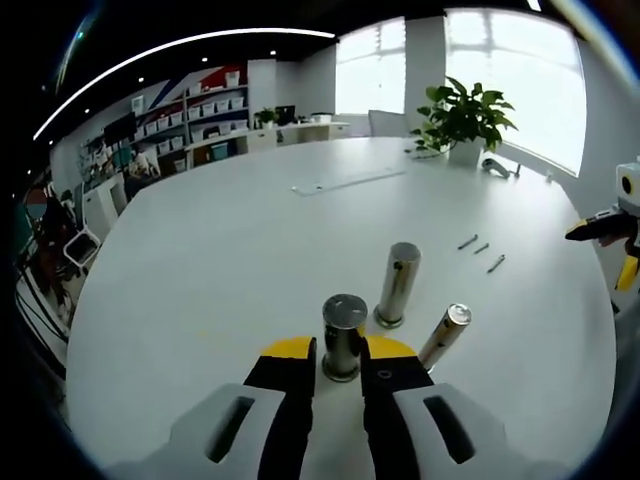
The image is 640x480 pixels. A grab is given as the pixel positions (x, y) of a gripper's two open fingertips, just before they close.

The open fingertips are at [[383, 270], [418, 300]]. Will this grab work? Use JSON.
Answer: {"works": true}

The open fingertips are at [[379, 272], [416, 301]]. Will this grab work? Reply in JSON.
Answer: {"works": true}

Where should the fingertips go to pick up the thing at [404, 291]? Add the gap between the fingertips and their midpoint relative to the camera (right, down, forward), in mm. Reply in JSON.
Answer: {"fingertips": [[385, 267], [410, 311]], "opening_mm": 42, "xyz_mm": [42, 29, 135]}

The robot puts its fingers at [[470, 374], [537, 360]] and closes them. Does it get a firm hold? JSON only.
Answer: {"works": false, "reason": "misses"}

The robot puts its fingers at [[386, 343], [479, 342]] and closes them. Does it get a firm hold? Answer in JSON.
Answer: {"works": true}

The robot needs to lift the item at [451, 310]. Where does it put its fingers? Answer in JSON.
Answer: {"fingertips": [[413, 328], [460, 362]]}

